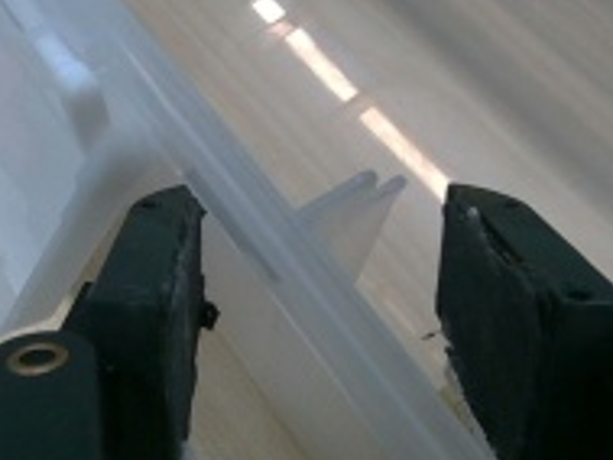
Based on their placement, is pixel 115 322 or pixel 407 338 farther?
pixel 407 338

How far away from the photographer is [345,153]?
196 millimetres

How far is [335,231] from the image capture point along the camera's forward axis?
0.611 feet

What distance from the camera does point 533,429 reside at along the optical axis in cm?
7.8

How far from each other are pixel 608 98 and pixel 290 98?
9.4 cm

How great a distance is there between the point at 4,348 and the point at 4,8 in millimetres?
41

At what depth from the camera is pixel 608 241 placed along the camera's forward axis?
0.193 m

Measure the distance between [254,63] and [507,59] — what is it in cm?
7.6

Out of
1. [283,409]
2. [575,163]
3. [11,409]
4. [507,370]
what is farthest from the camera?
[575,163]

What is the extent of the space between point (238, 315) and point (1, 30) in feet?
0.342

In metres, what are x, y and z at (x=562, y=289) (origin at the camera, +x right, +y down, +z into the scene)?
(0.026, 0.006, 0.074)

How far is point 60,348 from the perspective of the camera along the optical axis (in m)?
0.069

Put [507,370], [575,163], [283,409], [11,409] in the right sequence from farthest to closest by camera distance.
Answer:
[575,163] > [283,409] > [507,370] > [11,409]

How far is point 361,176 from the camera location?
0.625ft

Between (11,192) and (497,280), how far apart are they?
7.4cm

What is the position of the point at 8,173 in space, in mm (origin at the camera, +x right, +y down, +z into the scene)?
(-48, -9, 109)

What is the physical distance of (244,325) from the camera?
6.89 inches

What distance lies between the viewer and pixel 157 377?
7.4 centimetres

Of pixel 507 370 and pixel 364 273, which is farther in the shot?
pixel 364 273

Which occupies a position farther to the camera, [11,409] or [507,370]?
[507,370]

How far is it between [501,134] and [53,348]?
6.31 inches

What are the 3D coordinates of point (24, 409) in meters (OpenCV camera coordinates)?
(-0.025, 0.016, 0.061)

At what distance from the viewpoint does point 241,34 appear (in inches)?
8.21
